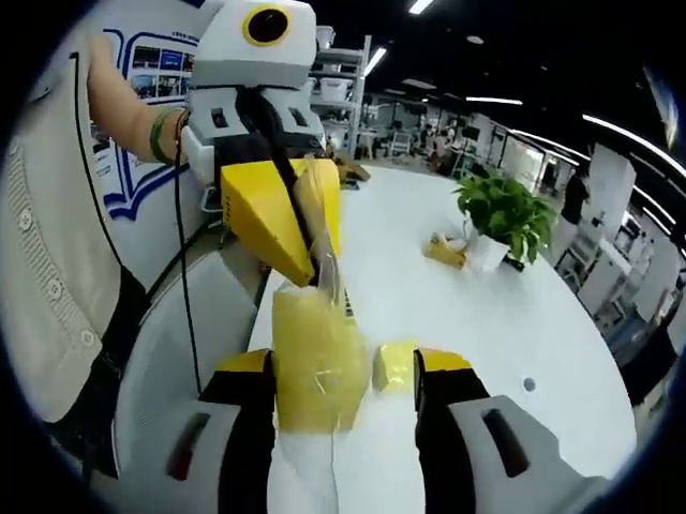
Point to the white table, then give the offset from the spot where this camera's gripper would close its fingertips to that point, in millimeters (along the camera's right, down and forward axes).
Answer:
(450, 311), offset (259, 90, 388)

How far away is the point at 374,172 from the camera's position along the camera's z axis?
153.9 centimetres

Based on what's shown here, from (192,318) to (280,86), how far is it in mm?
361

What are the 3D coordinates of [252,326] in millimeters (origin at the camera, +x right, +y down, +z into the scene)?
(-194, 154, 435)

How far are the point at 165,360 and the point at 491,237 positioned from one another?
2.743 ft

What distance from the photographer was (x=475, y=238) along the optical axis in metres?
0.638

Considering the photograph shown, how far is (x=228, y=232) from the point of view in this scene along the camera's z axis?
201.0 centimetres

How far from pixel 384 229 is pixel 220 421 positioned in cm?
81.9

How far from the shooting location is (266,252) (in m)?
0.074

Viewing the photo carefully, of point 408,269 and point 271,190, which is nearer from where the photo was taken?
point 271,190

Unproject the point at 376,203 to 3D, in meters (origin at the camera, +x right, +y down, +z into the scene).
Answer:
(0.152, -0.233, 1.033)

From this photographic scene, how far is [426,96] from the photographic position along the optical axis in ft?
14.728

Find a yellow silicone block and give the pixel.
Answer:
[313,364]

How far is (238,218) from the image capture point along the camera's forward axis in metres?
0.074

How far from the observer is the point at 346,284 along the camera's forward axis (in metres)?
0.567

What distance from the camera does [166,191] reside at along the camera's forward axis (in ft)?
4.268

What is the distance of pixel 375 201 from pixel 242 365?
3.411 ft

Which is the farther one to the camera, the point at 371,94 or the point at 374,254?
the point at 371,94

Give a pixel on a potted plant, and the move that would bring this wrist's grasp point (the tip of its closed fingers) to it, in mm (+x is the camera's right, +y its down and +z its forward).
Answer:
[498, 214], offset (404, -160, 370)

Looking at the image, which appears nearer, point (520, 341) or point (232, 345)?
point (232, 345)
